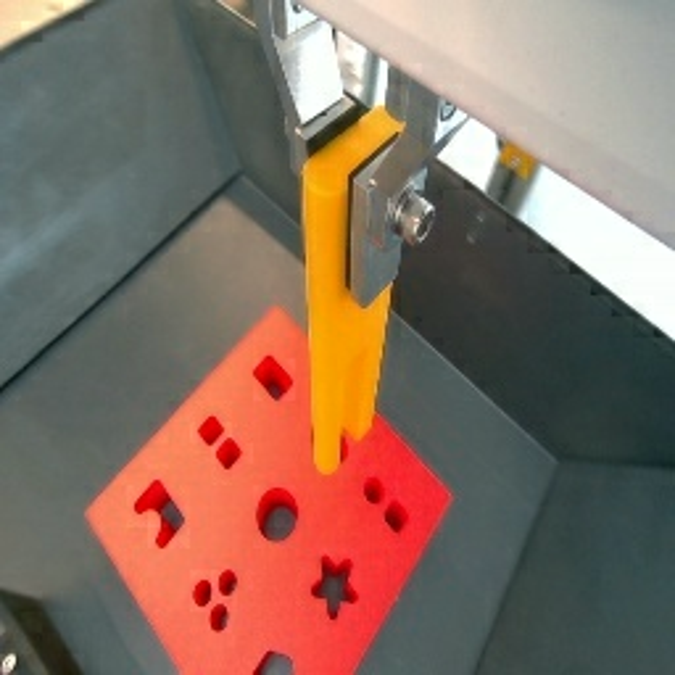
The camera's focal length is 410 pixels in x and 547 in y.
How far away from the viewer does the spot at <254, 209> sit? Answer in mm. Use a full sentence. Measured from the camera, the spot at <254, 209> is 563 mm away.
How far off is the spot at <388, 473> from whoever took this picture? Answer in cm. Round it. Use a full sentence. Measured from the camera, the spot at <388, 473> is 38 cm away.
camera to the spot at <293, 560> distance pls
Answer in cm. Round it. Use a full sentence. The estimated depth of the spot at <293, 560> from the camera is 35 cm.
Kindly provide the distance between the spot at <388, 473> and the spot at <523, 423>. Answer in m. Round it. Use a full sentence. The real-world distance between the spot at <388, 473> and the spot at <523, 423> is approximately 0.18 m.
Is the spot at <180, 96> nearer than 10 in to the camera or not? no
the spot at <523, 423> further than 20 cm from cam yes
